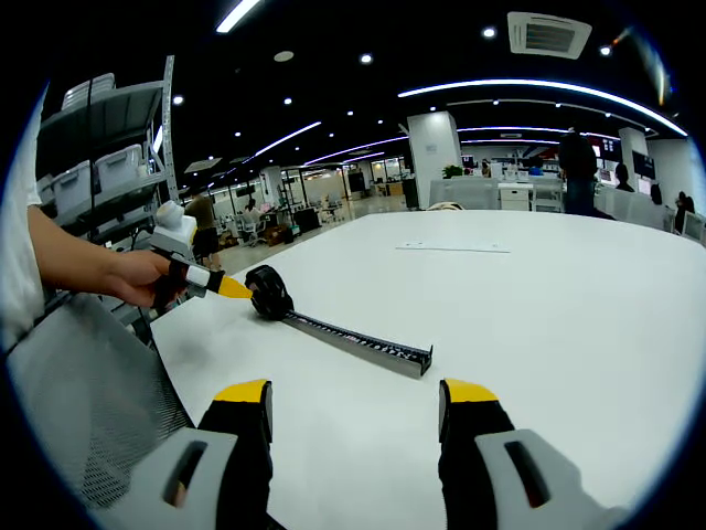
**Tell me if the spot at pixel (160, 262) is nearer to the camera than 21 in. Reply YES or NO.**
YES

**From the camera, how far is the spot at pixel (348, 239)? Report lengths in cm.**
approximately 82.6 cm

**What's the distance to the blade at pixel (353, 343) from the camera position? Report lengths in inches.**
approximately 10.5 in

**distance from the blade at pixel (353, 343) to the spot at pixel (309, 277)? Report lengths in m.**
approximately 0.297 m

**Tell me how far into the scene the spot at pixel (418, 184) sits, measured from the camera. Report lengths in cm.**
approximately 511.2 cm

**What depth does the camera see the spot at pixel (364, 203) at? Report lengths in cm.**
approximately 530.2 cm

